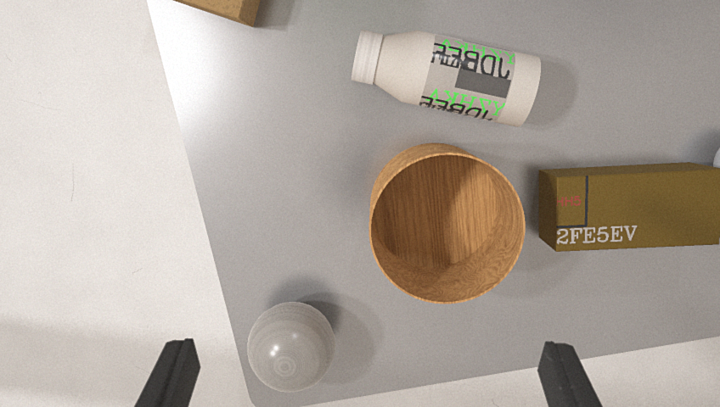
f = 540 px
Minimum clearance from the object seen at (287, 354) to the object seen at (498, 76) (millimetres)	143
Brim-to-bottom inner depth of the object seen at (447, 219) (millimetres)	65
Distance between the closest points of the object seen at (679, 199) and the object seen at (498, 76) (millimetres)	35
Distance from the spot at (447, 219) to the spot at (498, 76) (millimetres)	100
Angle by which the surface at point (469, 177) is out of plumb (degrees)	90
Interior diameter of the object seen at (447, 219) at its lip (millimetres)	82
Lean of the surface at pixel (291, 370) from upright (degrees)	80
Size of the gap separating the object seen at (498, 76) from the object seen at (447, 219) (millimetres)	20
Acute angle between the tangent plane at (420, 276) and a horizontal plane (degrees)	90
